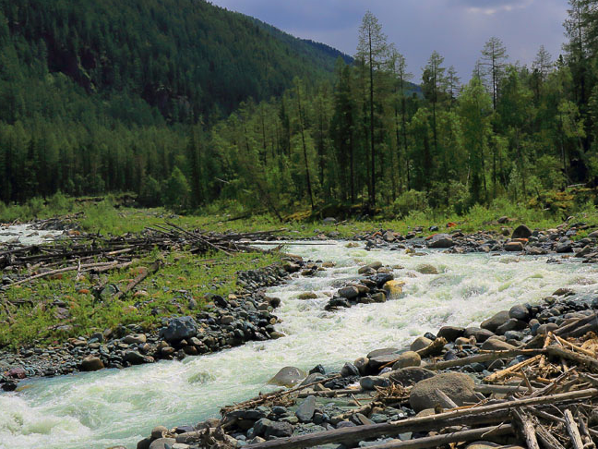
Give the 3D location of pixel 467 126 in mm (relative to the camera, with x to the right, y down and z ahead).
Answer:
(14090, -8191, 47866)

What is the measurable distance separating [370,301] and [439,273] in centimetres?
422

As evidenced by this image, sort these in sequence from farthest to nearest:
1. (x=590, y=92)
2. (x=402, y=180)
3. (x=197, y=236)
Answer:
(x=402, y=180) > (x=590, y=92) > (x=197, y=236)

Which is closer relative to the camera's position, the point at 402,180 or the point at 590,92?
the point at 590,92

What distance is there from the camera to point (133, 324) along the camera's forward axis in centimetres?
1517

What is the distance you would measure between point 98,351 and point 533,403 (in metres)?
10.7

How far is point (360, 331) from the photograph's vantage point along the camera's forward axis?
14.6 metres

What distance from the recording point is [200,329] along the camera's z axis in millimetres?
14730

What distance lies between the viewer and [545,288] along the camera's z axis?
1638 cm

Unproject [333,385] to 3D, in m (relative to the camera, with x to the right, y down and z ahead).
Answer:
(0.62, 2.78, 10.18)

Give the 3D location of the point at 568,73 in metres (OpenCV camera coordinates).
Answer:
(25.77, -14.38, 54.02)

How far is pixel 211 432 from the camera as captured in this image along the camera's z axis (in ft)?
20.4

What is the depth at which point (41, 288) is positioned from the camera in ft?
63.8

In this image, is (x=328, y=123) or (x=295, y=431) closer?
(x=295, y=431)

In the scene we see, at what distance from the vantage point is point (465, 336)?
12.1 m

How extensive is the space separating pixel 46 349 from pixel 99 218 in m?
40.0

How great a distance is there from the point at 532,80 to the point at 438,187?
29.3 metres

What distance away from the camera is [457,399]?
284 inches

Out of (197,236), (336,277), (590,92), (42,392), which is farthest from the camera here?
(590,92)

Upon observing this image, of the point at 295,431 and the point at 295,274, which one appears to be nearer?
the point at 295,431

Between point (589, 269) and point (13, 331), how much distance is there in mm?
17318

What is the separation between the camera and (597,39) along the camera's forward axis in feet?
145

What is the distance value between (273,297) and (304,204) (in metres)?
39.2
